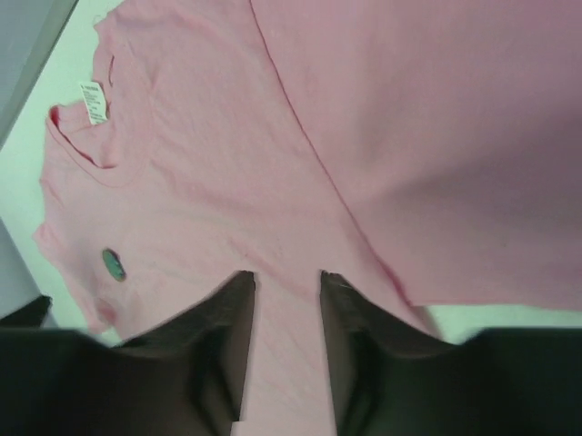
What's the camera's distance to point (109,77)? 28.5 centimeters.
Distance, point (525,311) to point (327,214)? 10.5 centimeters.
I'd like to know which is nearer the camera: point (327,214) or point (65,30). Point (327,214).
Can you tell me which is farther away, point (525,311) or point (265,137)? Point (265,137).
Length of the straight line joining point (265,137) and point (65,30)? 24.7 centimeters.
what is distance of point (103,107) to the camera 30.9 centimeters.
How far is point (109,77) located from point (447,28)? 25.6 centimeters.
